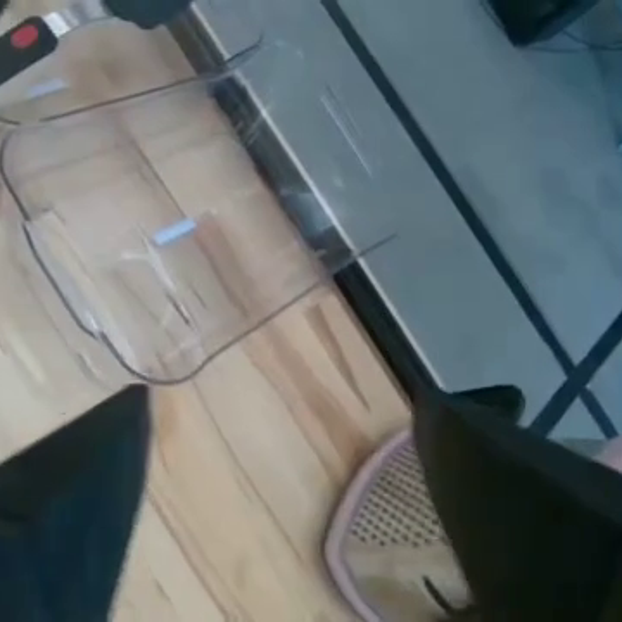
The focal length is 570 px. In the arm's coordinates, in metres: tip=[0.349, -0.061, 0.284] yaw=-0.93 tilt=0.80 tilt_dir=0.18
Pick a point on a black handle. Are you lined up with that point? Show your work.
Black handle: pixel (26, 44)
Going straight down, the gripper lands at: (54, 480)
Offset right in the picture ≈ -0.058 m
Offset up in the picture ≈ 0.277 m
Picture right, in the arm's axes = (cos(yaw), sin(yaw)) = (cos(-0.93), sin(-0.93)) = (0.598, -0.802)
Picture up, in the arm's axes = (-sin(yaw), cos(yaw)) = (0.802, 0.598)
Move = offset right · picture right + offset up · picture up = -0.058 · (0.598, -0.802) + 0.277 · (0.802, 0.598) = (0.187, 0.212) m
Goal = tip + move = (0.349, -0.061) + (0.187, 0.212) = (0.536, 0.151) m
Distance to move = √(0.187² + 0.212²) = 0.283 m
Lined up (within 0.02 m)? 0.283 ≥ 0.02, so no
